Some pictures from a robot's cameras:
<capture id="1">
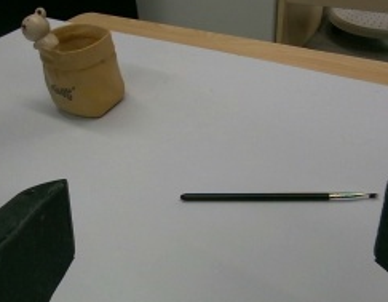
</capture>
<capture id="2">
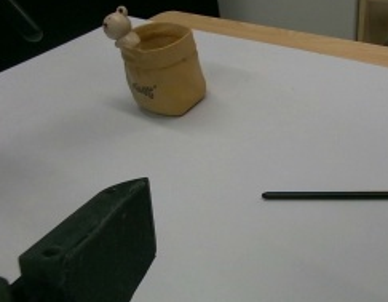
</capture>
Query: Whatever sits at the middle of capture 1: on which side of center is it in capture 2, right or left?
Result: Right
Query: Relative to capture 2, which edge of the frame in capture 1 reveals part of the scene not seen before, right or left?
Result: Right
